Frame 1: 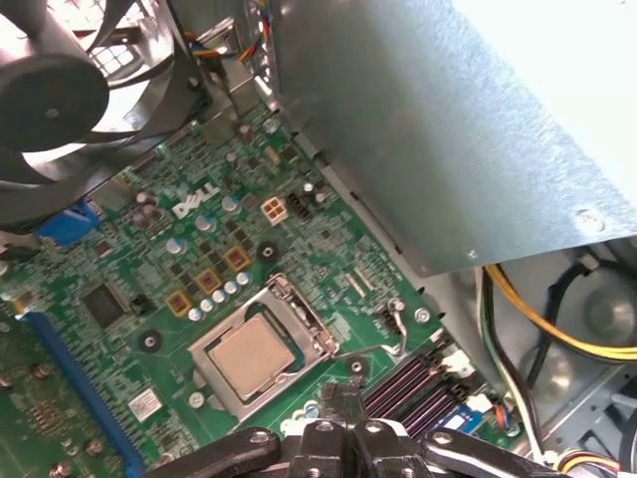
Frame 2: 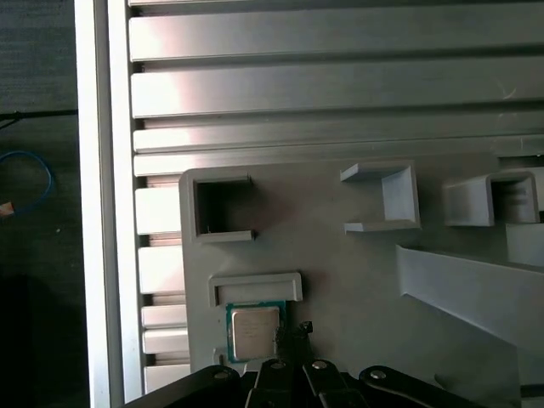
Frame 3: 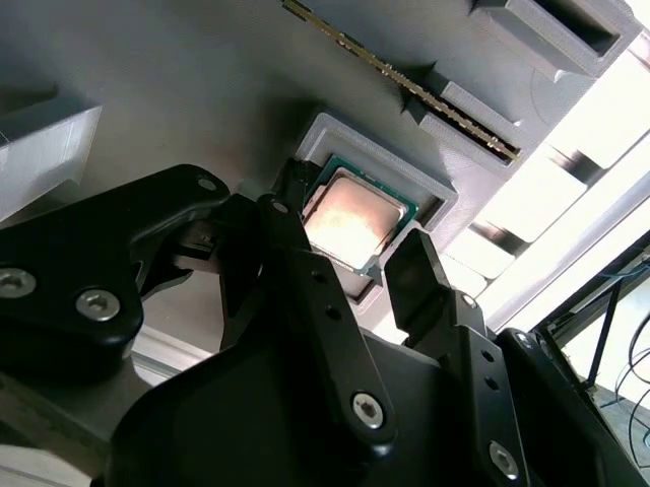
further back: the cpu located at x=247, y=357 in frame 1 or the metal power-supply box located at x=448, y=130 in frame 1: cpu
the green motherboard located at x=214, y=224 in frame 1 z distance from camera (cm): 21
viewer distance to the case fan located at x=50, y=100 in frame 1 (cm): 11
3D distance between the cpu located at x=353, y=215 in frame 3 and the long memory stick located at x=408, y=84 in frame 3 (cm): 5
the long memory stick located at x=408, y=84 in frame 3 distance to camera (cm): 11
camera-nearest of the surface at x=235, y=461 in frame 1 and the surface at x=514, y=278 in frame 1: surface at x=235, y=461 in frame 1
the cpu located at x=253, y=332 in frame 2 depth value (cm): 21
